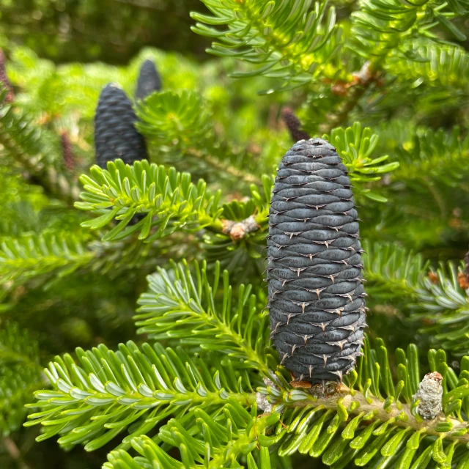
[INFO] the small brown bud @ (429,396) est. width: 0.8 cm
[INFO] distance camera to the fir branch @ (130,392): 18.7 cm
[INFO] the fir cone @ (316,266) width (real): 2.6 cm
